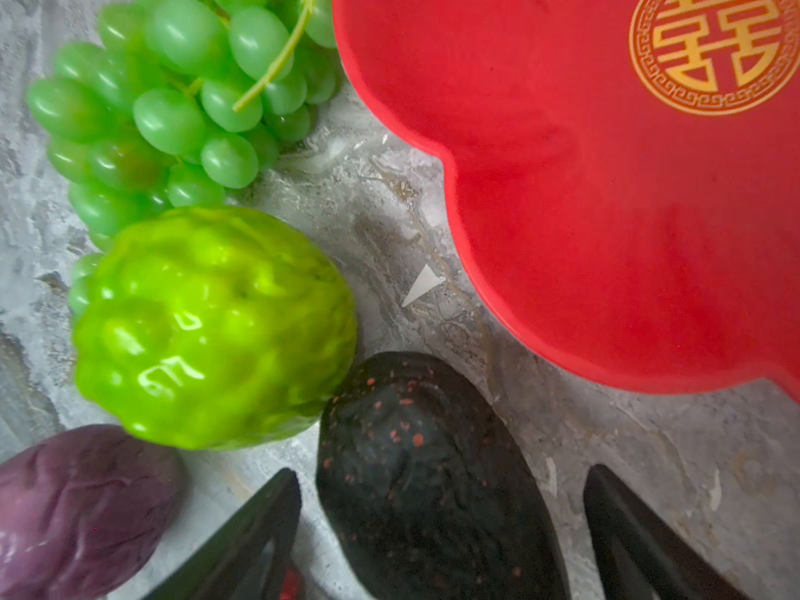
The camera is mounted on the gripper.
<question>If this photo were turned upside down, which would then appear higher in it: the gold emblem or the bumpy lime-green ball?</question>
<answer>The bumpy lime-green ball.</answer>
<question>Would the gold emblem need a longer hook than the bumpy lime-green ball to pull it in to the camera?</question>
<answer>Yes.</answer>
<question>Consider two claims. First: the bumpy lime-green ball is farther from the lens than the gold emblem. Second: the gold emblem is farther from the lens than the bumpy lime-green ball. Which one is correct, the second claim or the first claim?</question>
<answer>The second claim.</answer>
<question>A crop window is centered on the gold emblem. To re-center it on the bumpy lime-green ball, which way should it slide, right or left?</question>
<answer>Left.</answer>
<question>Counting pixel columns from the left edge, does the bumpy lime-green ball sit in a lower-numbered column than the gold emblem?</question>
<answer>Yes.</answer>
